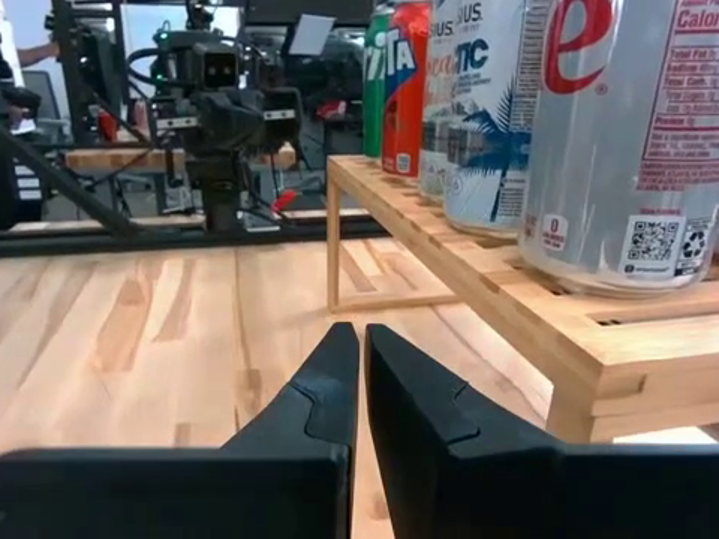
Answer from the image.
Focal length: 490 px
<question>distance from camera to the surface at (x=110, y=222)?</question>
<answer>~66.9 centimetres</answer>
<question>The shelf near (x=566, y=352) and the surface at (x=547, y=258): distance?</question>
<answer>~4.7 centimetres</answer>
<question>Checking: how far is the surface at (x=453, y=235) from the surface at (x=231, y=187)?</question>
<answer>~51.0 centimetres</answer>
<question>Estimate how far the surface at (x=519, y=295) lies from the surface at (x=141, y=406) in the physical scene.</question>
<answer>~30.9 centimetres</answer>
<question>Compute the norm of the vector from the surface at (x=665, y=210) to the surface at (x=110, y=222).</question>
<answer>~67.9 centimetres</answer>
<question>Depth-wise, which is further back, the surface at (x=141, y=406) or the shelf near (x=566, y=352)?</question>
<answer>The surface at (x=141, y=406)</answer>
